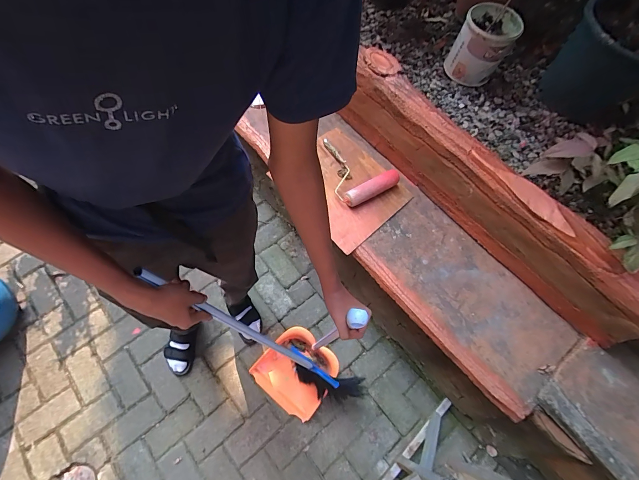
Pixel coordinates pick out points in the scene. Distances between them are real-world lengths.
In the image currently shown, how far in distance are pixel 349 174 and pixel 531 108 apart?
683 millimetres

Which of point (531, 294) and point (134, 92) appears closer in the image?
point (134, 92)

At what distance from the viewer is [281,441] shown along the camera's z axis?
121.9 centimetres

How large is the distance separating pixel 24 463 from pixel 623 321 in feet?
6.603

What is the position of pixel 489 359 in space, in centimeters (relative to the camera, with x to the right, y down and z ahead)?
(53.6, 37.7, 103.6)

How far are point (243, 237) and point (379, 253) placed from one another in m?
0.593

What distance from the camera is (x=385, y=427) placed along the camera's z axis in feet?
4.206

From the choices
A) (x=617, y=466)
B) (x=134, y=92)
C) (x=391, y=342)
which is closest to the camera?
(x=134, y=92)

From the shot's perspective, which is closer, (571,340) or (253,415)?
(571,340)

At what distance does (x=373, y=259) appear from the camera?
3.790ft

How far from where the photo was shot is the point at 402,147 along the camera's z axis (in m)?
1.232

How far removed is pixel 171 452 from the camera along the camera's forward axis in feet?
3.873

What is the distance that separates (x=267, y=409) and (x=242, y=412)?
9.6cm

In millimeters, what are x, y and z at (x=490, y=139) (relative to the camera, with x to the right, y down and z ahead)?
(585, -345, 1100)

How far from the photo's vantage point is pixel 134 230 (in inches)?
18.28

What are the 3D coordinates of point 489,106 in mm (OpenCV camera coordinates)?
(615, -486, 1155)

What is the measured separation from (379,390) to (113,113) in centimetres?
136.6

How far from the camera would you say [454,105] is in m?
1.156

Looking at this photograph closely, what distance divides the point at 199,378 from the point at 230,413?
182 millimetres

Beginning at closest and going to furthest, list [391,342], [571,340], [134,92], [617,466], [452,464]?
[134,92] < [452,464] < [617,466] < [571,340] < [391,342]

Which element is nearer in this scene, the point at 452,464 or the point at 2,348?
the point at 452,464

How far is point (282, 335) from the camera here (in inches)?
52.62

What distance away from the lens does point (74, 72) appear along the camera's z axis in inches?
7.73
